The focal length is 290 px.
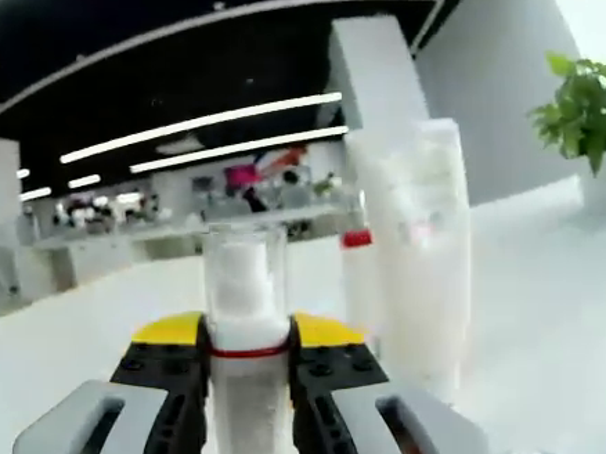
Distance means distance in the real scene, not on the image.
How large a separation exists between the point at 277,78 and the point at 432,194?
13.546 feet

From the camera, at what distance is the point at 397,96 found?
8.290 ft

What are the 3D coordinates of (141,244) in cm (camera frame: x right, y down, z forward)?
(-151.0, 20.0, 249.2)

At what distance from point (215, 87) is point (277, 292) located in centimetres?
419.7

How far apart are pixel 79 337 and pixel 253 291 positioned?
41.7cm

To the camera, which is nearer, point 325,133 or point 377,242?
point 377,242

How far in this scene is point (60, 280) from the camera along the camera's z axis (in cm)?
259.7

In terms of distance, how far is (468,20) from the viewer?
2.047m

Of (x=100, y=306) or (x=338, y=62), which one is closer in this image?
(x=100, y=306)

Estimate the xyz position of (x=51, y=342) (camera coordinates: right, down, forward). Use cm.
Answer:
(-35.5, 19.2, 29.3)

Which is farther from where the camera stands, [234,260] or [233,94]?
[233,94]

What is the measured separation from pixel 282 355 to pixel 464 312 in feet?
0.307

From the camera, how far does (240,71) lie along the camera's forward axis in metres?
3.330

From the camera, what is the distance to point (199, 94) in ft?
12.196

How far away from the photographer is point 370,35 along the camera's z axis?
8.036 ft

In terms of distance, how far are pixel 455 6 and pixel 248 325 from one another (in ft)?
11.318

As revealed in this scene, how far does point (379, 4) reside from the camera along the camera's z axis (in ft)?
7.594

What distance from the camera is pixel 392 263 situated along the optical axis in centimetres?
12.6

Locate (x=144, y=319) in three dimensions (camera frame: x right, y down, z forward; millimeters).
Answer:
(-251, 160, 417)

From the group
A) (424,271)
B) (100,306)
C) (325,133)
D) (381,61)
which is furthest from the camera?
(325,133)

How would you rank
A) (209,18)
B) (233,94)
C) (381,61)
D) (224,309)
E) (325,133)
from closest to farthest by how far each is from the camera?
1. (224,309)
2. (209,18)
3. (381,61)
4. (233,94)
5. (325,133)

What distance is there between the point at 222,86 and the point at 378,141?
414.8cm

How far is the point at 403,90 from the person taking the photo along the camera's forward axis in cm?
252.0
